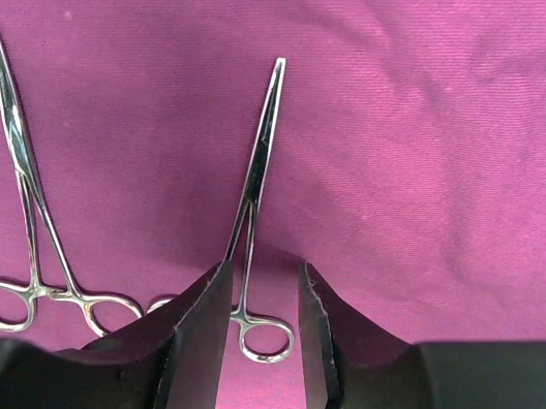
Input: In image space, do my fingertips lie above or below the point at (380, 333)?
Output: above
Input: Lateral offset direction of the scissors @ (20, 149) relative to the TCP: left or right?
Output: left
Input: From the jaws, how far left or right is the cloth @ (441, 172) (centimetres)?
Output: 5.7 right
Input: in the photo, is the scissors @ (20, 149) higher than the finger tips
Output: yes
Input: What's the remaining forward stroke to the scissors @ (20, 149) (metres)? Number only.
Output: 0.017
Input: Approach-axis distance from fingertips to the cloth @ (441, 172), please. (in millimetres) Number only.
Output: 13
